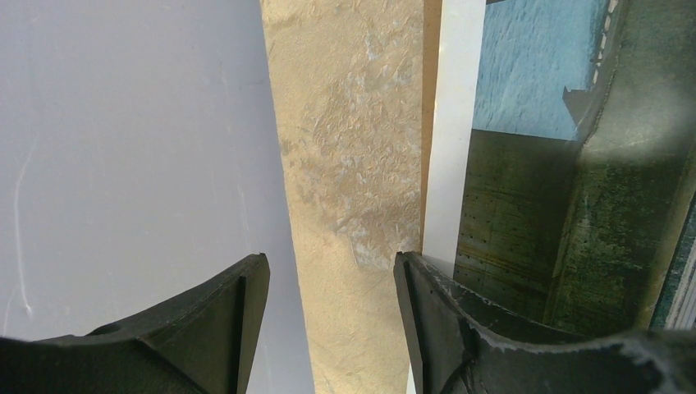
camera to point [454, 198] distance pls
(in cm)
13.0 centimeters.
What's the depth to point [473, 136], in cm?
11.9 centimeters.
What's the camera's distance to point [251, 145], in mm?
228 millimeters.
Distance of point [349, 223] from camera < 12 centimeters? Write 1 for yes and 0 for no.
0
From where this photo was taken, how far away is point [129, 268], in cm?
18.3 centimeters.
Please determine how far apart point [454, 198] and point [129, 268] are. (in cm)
16.7 centimeters.
